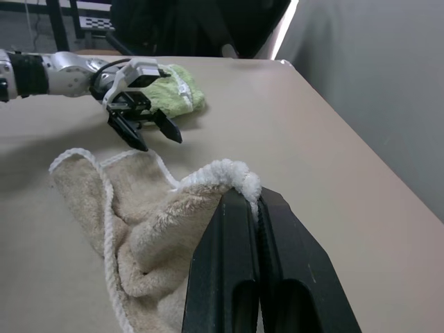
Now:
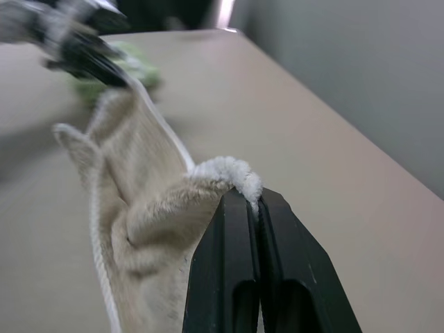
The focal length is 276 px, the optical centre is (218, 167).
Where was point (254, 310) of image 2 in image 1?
on the gripper
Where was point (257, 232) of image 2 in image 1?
on the gripper
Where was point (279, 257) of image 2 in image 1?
on the gripper
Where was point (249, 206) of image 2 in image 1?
on the gripper
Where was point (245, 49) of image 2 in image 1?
[294, 83]
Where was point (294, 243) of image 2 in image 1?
on the gripper
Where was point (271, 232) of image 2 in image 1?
on the gripper
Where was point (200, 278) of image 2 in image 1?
on the gripper
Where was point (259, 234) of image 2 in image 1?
on the gripper
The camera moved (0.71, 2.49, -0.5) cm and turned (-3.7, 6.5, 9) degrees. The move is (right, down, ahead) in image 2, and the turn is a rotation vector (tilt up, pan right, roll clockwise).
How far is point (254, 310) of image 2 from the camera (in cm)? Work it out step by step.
Match in image 1: it moves with the camera, so can't triangulate
Depth ~ 6.2 cm
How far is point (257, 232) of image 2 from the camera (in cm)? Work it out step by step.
Match in image 1: it moves with the camera, so can't triangulate
Depth ~ 7.7 cm
